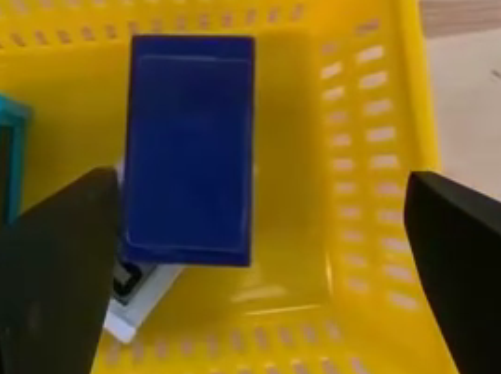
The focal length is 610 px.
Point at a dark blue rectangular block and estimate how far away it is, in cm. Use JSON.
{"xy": [189, 149], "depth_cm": 15.3}
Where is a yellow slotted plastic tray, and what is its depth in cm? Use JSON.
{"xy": [371, 134], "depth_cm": 16.3}
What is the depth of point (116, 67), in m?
0.193
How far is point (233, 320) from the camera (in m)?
0.183
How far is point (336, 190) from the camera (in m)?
0.186
